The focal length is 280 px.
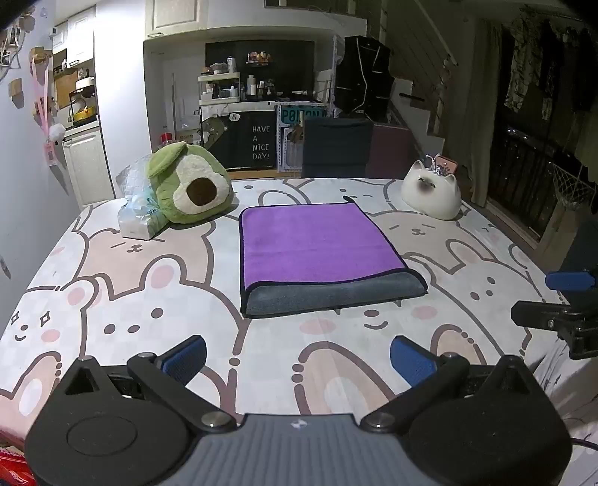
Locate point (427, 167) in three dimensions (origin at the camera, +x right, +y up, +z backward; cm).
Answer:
(34.7, 28.2, -65.3)

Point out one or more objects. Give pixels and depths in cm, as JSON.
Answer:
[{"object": "avocado plush", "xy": [191, 185], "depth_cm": 54.0}, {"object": "white ceramic cat", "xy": [432, 194], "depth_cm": 63.1}, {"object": "bunny-print cloth", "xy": [157, 299], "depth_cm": 40.4}, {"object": "dark chair", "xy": [336, 148], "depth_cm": 133.8}, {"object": "crinkled plastic packet", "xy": [136, 215], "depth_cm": 49.9}]

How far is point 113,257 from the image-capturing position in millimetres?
484

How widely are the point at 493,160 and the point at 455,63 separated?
4.053 ft

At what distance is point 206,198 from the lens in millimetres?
563

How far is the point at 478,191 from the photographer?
258.0 cm

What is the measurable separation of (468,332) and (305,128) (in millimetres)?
1196

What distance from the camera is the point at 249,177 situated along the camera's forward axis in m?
2.183

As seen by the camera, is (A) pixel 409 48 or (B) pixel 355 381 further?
(A) pixel 409 48

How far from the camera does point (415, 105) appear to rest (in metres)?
1.961

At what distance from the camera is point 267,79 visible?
6.051 ft

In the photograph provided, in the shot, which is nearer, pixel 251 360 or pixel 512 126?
pixel 251 360

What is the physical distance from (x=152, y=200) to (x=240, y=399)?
17.74 inches

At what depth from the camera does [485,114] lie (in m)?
2.152

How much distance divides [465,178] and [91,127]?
3.791 metres

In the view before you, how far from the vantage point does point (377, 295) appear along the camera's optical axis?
1.380 ft

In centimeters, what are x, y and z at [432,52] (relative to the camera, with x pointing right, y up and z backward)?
(117.8, 193.5, -165.1)

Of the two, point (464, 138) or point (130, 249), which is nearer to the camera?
point (130, 249)
